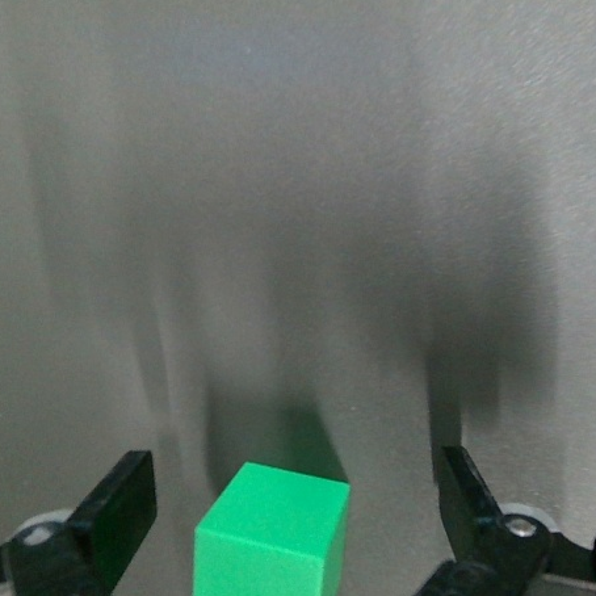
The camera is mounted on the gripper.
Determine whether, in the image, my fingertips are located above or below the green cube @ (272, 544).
above
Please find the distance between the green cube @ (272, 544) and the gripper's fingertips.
approximately 3.7 cm
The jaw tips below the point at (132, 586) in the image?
no
